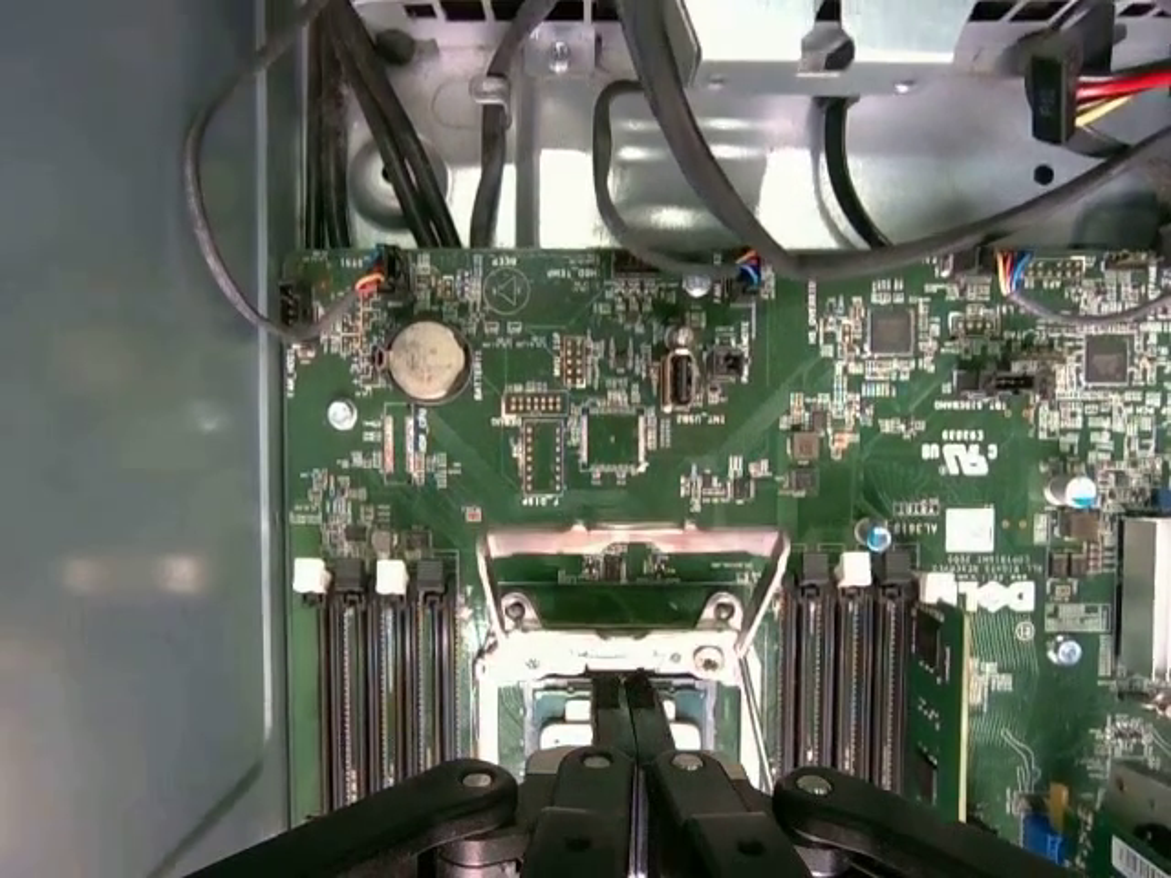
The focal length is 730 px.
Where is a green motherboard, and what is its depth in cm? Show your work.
Pixel: (844, 503)
Opposite edges: (289, 556), (1125, 565)
Size in the image = √((1125 - 289)² + (565 - 556)²) = 836 px
Real size ≈ 22.6 cm
Depth = focal length × real size / size in the image = 730 × 22.6 / 836 = 19.7 cm
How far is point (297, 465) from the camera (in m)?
0.195
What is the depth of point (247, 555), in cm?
18.1
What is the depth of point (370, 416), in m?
0.194
